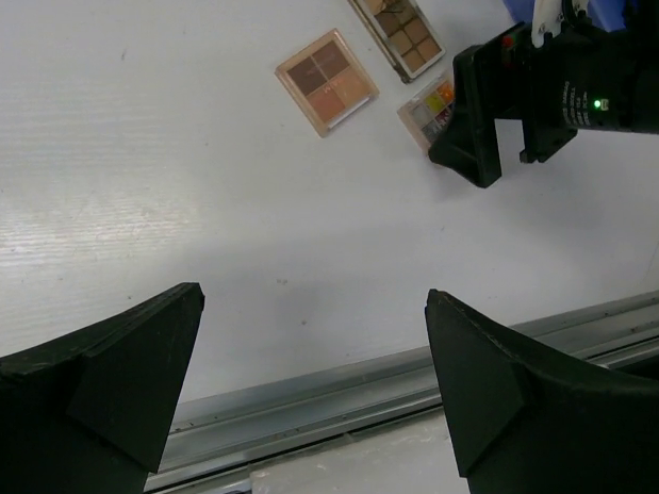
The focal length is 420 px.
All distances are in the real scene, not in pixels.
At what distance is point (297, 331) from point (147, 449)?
0.249 m

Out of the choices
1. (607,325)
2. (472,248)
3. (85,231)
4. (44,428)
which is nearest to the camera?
(44,428)

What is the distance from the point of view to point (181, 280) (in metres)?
0.324

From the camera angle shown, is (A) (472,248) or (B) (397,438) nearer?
(B) (397,438)

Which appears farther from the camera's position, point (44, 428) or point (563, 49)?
point (563, 49)

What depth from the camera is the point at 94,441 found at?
0.083m

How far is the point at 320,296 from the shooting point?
1.187 ft

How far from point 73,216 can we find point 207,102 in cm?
13.1

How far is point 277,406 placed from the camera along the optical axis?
353 mm

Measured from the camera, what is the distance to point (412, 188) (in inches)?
15.35

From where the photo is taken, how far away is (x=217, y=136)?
33.2 cm

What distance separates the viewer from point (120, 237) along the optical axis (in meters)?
0.310

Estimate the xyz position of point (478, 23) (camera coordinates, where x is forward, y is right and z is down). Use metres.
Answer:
(0.414, 0.148, -0.222)

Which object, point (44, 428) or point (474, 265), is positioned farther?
point (474, 265)

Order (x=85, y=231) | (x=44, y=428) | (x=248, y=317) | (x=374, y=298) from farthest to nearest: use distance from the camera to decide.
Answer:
(x=374, y=298) → (x=248, y=317) → (x=85, y=231) → (x=44, y=428)

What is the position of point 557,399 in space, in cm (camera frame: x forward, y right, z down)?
(6.5, 3.6, 2.4)

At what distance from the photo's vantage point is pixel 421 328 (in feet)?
1.294

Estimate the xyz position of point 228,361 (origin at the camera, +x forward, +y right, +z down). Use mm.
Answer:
(336, -82, 92)

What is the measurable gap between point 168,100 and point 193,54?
4.2cm

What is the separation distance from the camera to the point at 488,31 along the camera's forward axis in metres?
0.418

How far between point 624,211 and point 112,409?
1.830 feet

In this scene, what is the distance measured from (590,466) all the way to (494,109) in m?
0.270

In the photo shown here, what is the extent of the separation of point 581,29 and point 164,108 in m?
0.296
